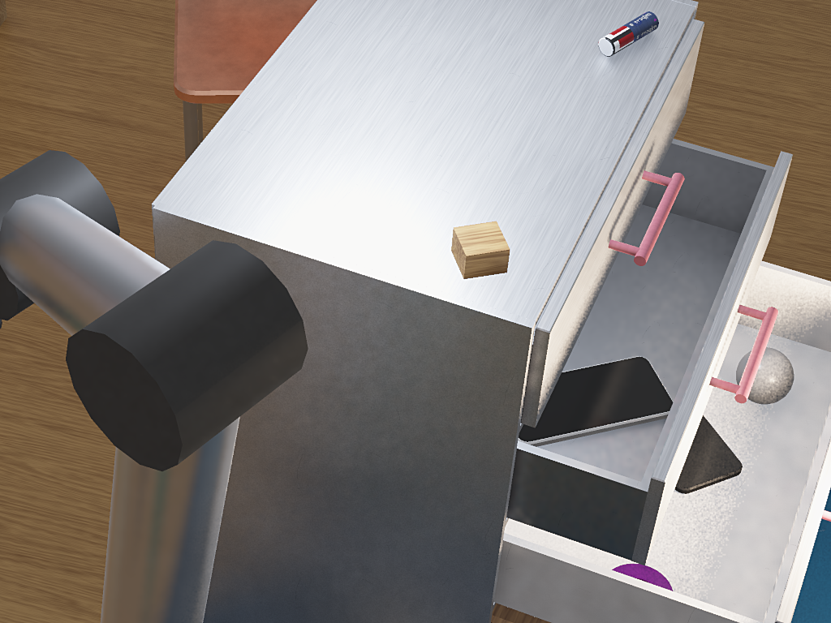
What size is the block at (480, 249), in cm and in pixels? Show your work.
Actual span: about 4.3 cm
Edges: (453, 254), (507, 245)
Span in the image = sqrt((507 - 453)^2 + (254 - 245)^2) = 55 px
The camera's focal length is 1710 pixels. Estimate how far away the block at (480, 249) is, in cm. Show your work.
Distance from the camera = focal length * actual span / span in the image = 1710 * 4.3 / 55 = 133.7 cm
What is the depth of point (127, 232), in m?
3.597
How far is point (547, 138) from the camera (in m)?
1.452
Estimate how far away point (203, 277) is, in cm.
104.3
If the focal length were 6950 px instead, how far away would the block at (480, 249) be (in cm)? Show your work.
Distance from the camera = focal length * actual span / span in the image = 6950 * 4.3 / 55 = 543.4 cm
